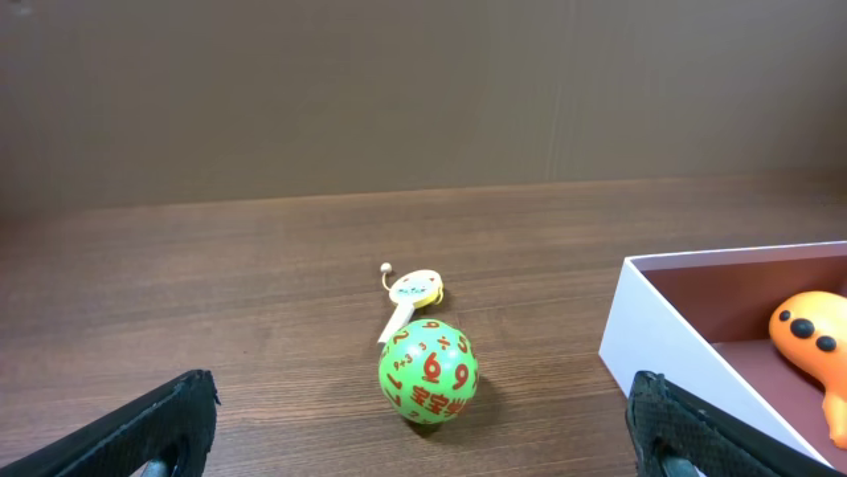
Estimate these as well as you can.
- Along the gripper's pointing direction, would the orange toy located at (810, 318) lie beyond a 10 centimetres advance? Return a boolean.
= true
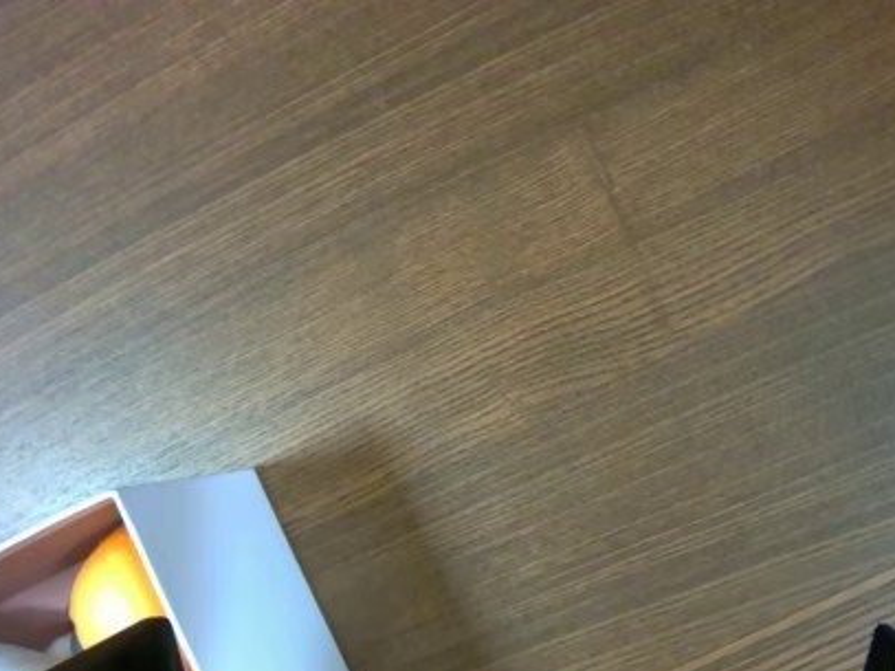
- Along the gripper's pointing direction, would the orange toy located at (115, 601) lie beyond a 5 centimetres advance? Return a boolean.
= true
